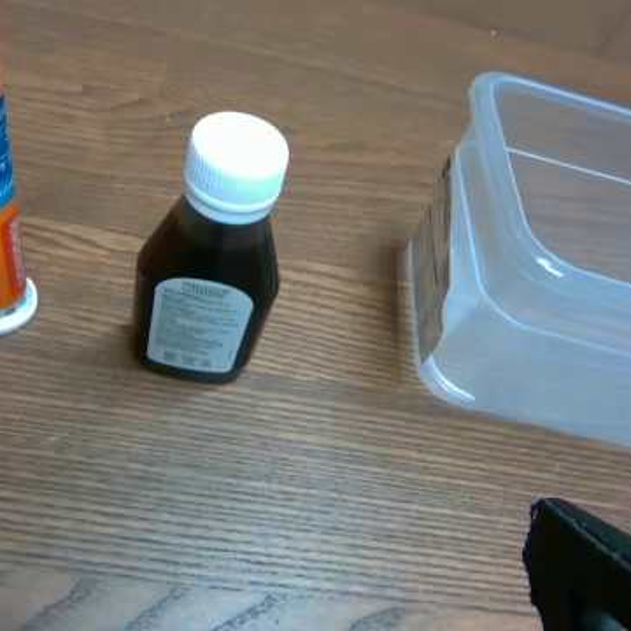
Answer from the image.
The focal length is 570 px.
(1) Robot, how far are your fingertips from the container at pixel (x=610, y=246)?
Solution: 31.6cm
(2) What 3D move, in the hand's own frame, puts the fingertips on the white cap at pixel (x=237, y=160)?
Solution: Left 0.3cm / up 4.1cm / forward 9.2cm
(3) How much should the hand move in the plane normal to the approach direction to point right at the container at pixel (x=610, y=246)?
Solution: Right 20.5cm / down 3.3cm
